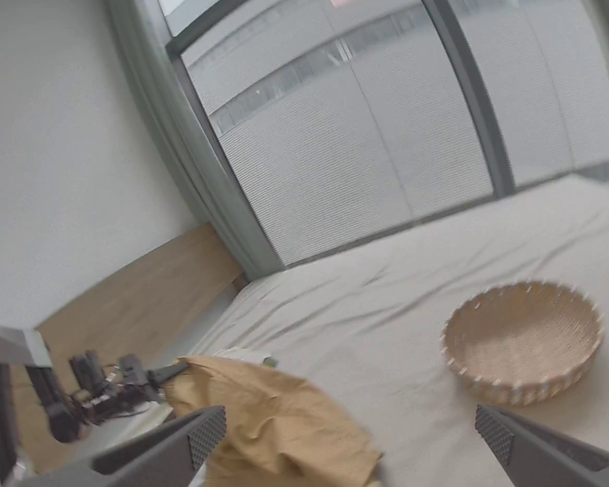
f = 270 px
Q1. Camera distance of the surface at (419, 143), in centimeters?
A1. 126.2 cm

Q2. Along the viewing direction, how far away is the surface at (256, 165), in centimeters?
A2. 162.8 cm

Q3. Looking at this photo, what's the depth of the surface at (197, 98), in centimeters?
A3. 162.0 cm

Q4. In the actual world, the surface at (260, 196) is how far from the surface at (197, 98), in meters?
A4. 0.772 m

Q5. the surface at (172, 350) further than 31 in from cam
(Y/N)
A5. Y

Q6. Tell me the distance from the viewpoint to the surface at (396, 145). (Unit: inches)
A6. 51.5 in

